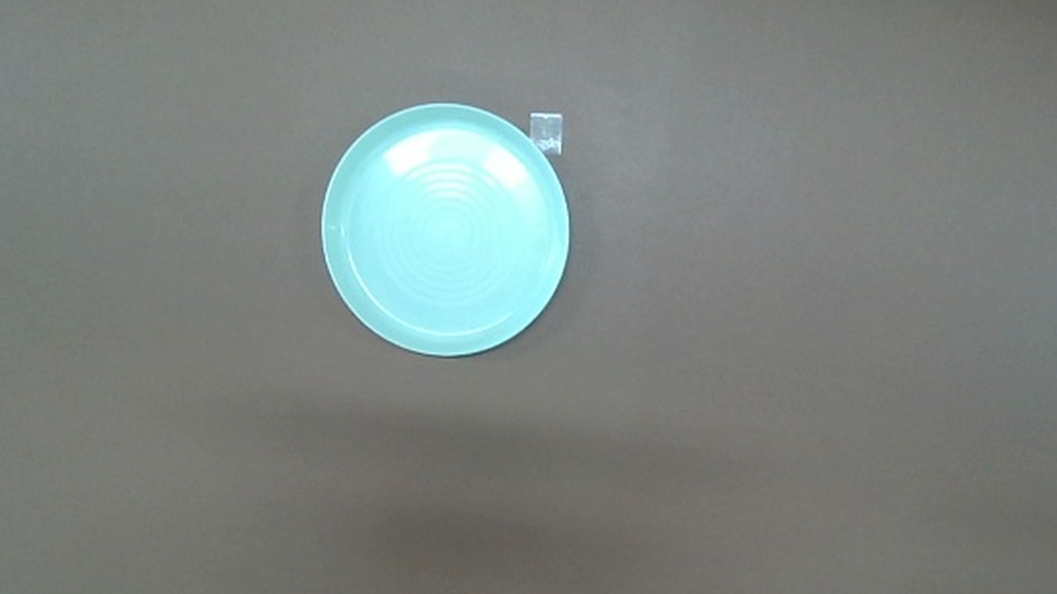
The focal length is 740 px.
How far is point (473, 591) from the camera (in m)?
0.614
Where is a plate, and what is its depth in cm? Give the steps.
Location: (445, 207)
Edge pixels: (445, 104), (445, 355)
Span in pixels = 355 - 104 = 251 px
True span ≈ 18.5 cm
Distance from the camera = focal length * true span / span in pixels = 740 * 18.5 / 251 = 54.5 cm
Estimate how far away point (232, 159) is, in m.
0.559
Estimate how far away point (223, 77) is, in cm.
54.9
